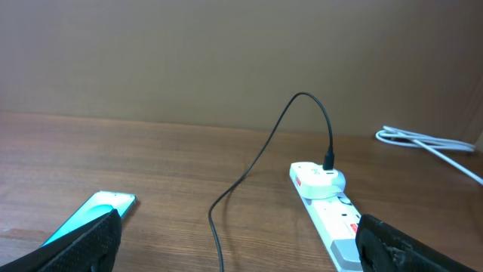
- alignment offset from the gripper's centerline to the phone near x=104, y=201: left by 0.20 metres and down by 0.17 metres
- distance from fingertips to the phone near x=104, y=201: 0.34 metres
